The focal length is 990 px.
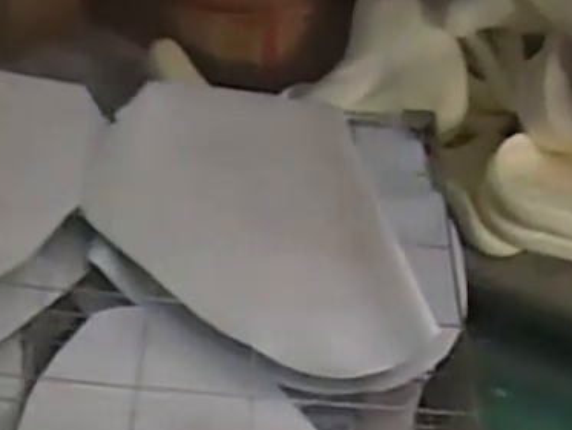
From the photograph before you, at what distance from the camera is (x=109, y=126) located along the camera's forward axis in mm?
1015

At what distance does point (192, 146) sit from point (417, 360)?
12.72 inches

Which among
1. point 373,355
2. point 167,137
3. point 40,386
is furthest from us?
point 167,137

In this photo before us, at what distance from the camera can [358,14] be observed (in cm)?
136.2

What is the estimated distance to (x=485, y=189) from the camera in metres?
1.252

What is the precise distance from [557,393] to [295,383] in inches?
25.50

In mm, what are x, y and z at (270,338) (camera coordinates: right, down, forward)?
(-14, 112, 892)

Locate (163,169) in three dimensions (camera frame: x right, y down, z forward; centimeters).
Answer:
(-12.7, -4.7, 102.5)

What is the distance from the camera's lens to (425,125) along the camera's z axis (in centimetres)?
108.0

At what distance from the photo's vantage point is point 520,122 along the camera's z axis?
4.737 feet

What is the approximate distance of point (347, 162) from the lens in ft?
3.438

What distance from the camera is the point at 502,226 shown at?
1.280m

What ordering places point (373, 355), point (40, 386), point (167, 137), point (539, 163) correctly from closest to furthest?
point (40, 386), point (373, 355), point (167, 137), point (539, 163)

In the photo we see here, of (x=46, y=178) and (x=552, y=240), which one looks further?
(x=552, y=240)

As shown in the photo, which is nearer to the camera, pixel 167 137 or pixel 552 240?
pixel 167 137

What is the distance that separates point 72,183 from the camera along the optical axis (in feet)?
3.361

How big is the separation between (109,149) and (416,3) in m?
0.520

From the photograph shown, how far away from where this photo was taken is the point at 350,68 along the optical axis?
1348 millimetres

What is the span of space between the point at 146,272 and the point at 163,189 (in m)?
0.129

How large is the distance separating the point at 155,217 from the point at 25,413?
262 mm

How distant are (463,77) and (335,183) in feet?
1.330

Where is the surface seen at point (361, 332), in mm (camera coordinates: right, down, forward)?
(69, 108, 906)

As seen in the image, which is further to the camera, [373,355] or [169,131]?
[169,131]
